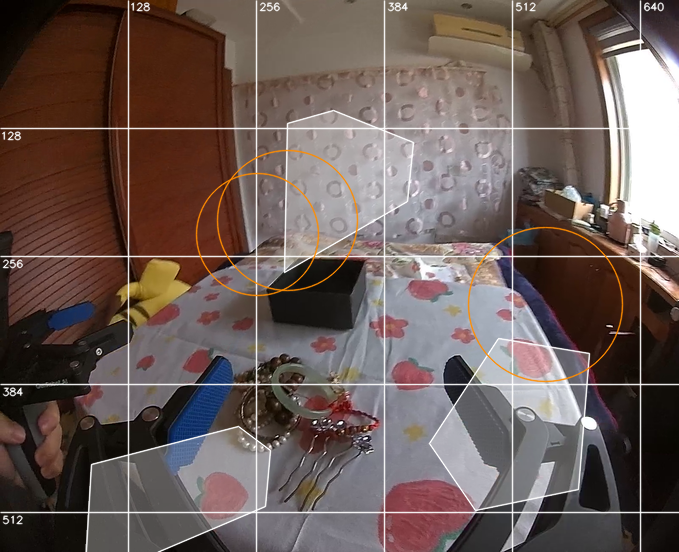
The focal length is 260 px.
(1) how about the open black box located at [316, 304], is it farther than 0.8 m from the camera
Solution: No
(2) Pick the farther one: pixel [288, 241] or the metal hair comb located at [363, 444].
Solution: Pixel [288, 241]
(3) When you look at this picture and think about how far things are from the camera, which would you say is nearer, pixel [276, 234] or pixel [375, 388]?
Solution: Pixel [375, 388]
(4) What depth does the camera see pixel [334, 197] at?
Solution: Approx. 2.14 m
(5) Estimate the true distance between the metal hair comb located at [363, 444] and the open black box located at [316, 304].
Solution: Approx. 0.20 m
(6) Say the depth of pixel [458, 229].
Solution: Approx. 2.02 m
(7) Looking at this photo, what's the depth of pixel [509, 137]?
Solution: Approx. 1.54 m
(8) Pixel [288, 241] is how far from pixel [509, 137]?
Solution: Approx. 1.95 m
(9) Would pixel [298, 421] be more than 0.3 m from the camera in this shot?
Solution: No
